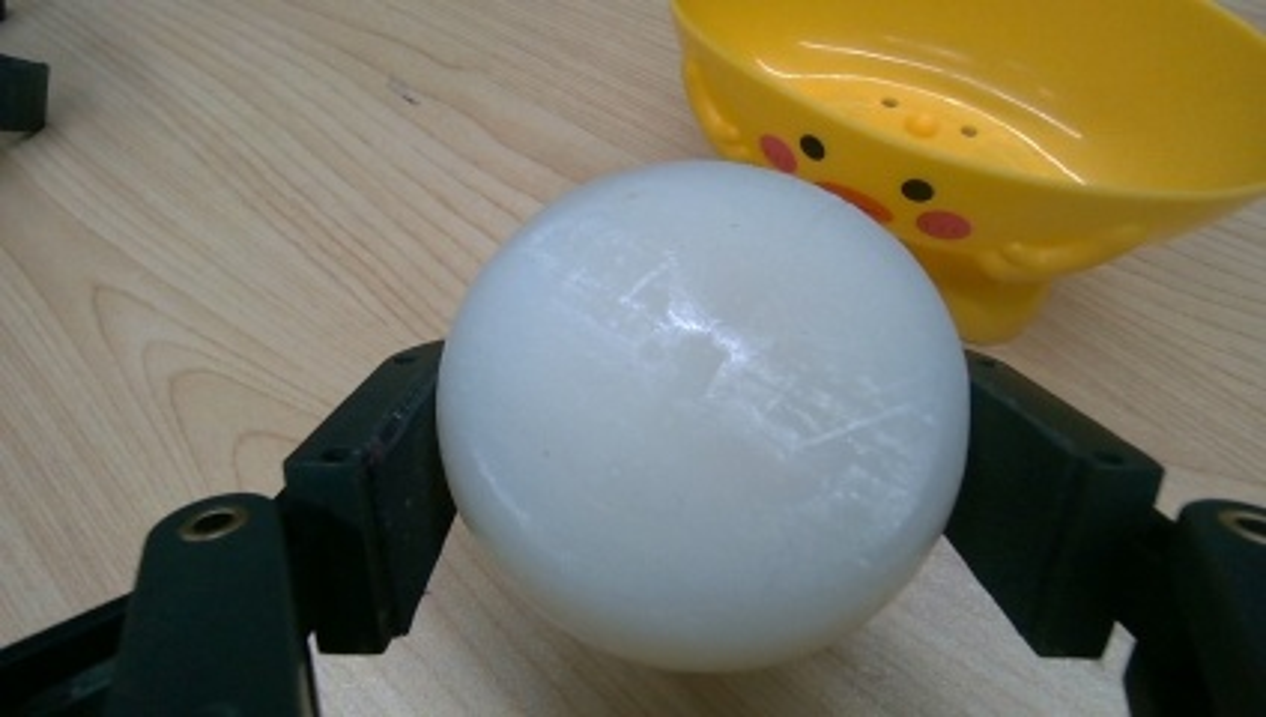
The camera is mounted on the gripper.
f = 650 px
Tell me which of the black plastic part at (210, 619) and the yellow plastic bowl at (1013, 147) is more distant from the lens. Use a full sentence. Of the pair the black plastic part at (210, 619) and the yellow plastic bowl at (1013, 147), the one farther out is the yellow plastic bowl.
